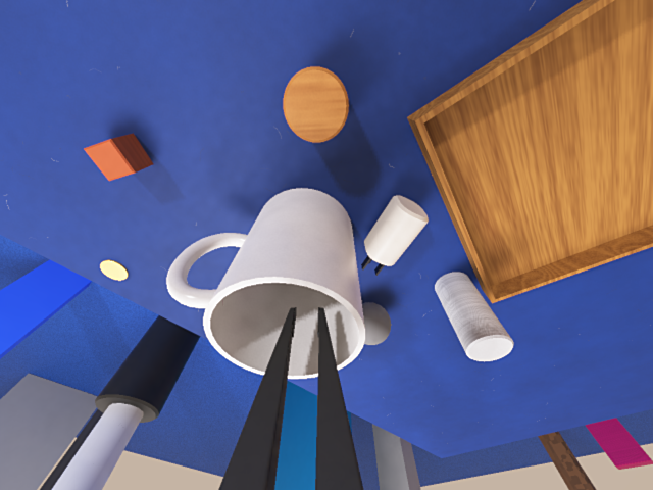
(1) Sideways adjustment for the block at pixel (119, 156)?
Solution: Left 11.8 centimetres.
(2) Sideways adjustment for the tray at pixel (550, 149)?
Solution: Right 16.1 centimetres.
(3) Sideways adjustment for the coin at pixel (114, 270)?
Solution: Left 19.0 centimetres.
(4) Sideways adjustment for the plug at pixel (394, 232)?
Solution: Right 5.9 centimetres.
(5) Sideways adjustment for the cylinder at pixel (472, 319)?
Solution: Right 12.2 centimetres.
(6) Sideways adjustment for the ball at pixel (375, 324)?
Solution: Right 5.6 centimetres.
